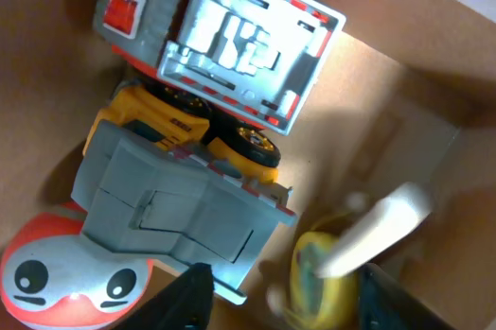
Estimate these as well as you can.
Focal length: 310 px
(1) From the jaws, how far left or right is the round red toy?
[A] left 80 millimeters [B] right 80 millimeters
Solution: A
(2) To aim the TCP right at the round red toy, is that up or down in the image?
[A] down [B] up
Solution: A
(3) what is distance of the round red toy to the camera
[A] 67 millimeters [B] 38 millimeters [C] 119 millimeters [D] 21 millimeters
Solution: C
